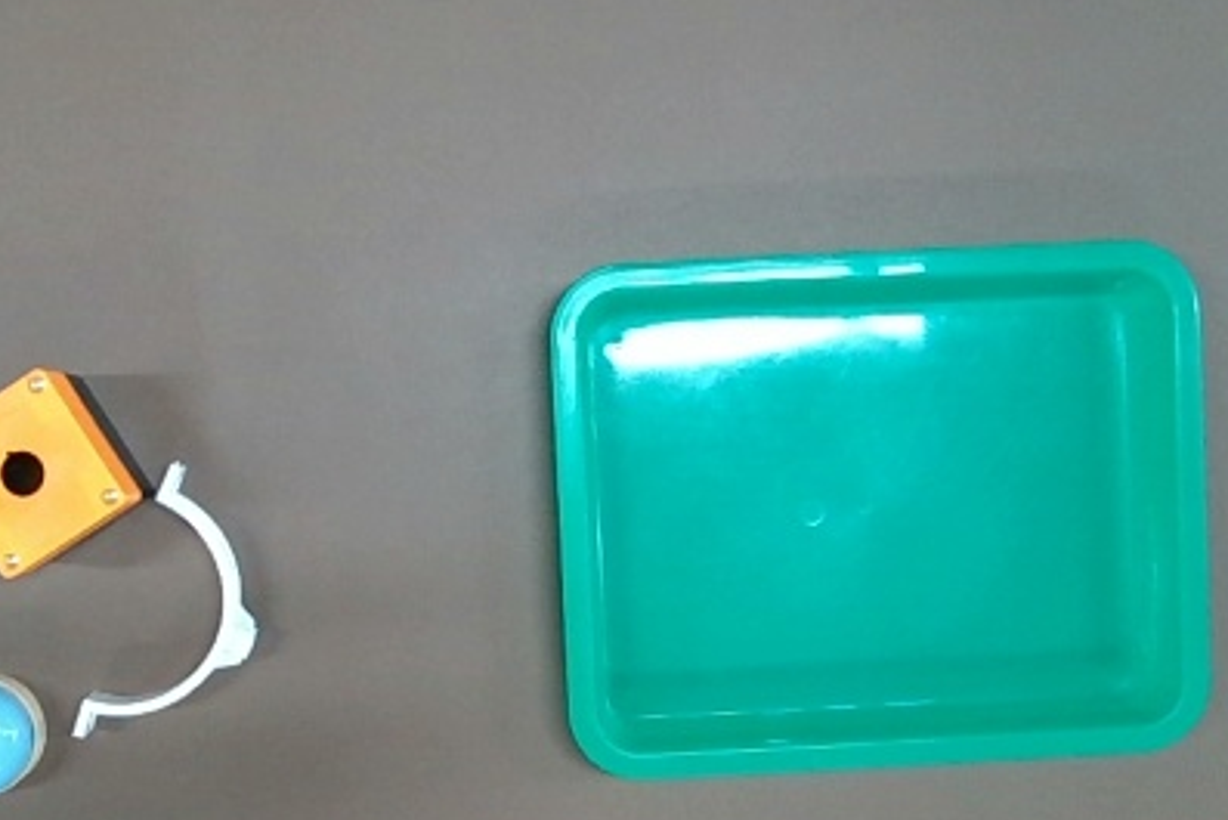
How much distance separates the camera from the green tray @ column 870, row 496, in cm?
63.8

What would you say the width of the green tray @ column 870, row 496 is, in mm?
333

